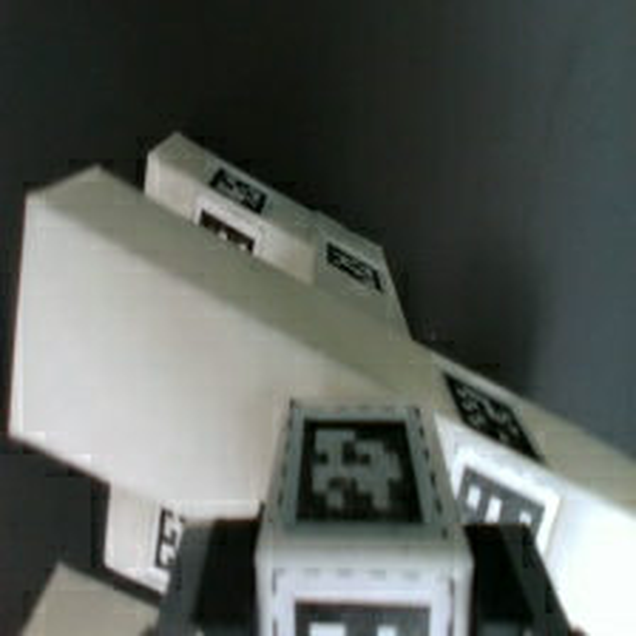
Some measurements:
Question: What is the distance between the camera and the surface at (356, 353)? (in m)
Answer: 0.103 meters

Question: Give me the range from the camera to the surface at (617, 552). (in m)
Answer: 0.110 meters

Question: How much distance separates the camera from the surface at (597, 379)? (in m)
Answer: 0.207 meters

Question: Range to the surface at (97, 72)? (in m)
Answer: 0.182 meters

Question: How far does the surface at (305, 194) lie from the point of view of this shot? (in m)
Answer: 0.191 meters

Question: What is the depth value of the surface at (44, 97)? (in m)
Answer: 0.183 meters

